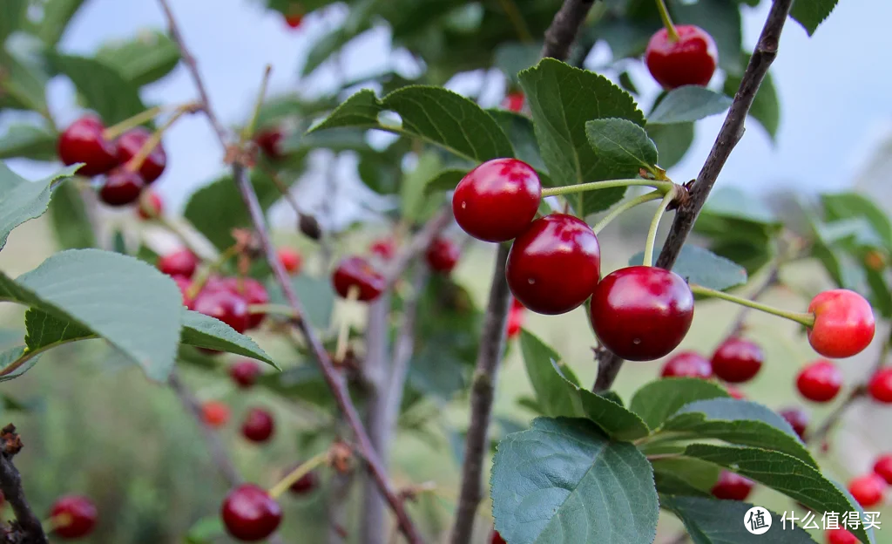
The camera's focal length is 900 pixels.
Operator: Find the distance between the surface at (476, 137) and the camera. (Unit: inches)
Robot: 7.3 in
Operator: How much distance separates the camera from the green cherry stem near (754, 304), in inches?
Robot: 6.4 in
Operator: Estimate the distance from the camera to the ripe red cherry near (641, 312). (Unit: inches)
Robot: 6.0 in
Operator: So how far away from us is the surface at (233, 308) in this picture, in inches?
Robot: 9.0 in
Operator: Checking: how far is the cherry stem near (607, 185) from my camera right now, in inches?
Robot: 6.3 in
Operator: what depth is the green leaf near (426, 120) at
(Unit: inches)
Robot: 7.3 in
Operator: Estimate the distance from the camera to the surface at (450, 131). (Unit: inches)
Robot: 7.3 in
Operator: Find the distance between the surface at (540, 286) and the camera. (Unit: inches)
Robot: 6.2 in
